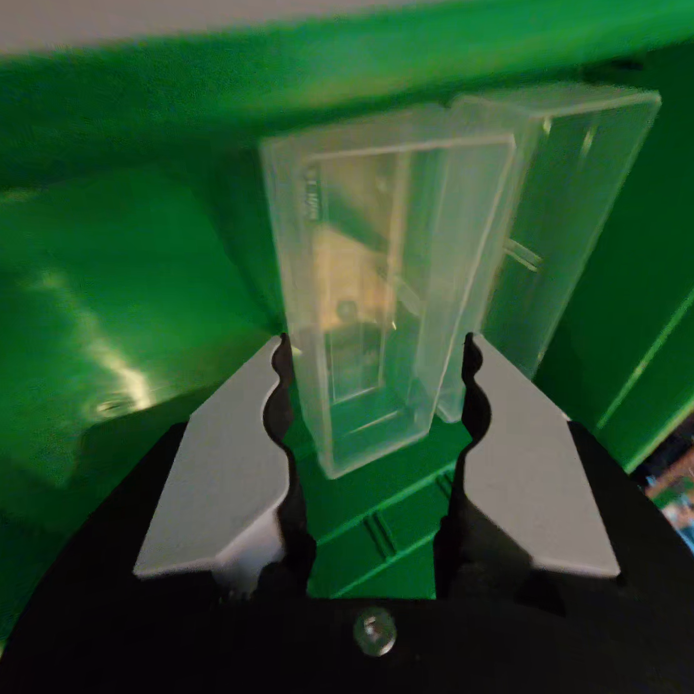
Estimate the distance between the camera and the green bin near 76,129.
41mm

Along the camera's optical axis, how much farther is the spot at pixel 441,226 than the spot at pixel 47,216?
32mm

Distance between the spot at pixel 47,216 and the green bin near 76,129 please
83mm

Please report the distance between the lens and the spot at pixel 101,426.
153mm

